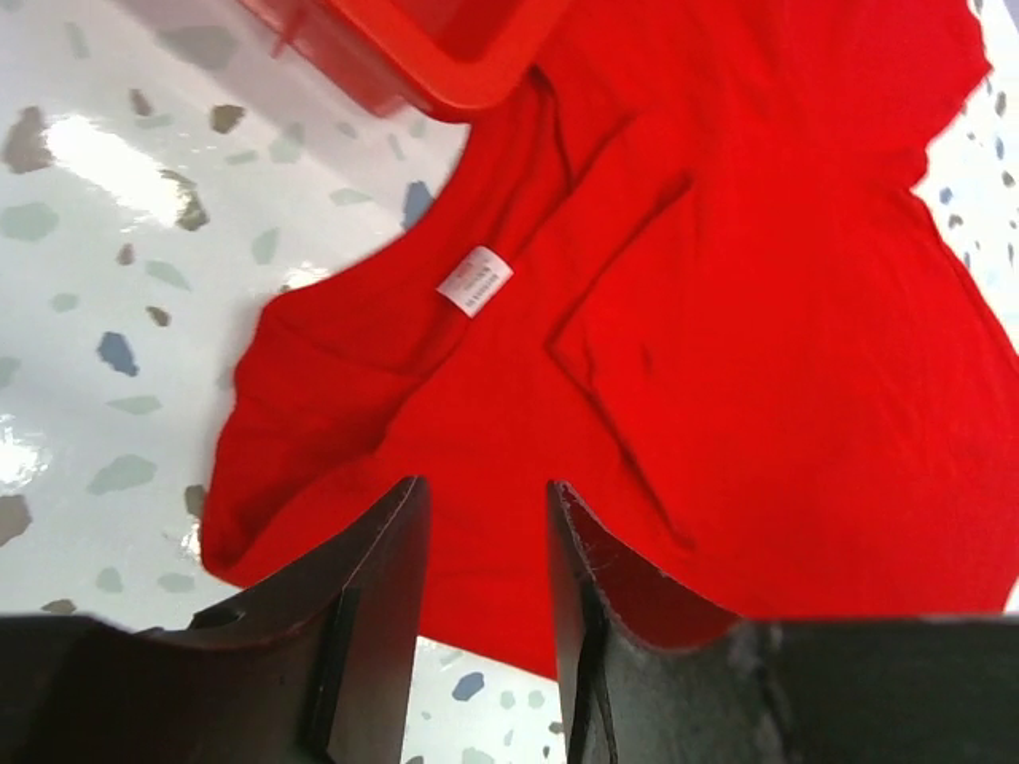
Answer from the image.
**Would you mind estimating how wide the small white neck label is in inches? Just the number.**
0.7

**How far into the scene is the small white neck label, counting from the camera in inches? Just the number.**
9.6

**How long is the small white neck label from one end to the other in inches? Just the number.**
1.0

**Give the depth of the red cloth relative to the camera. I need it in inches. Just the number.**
13.2

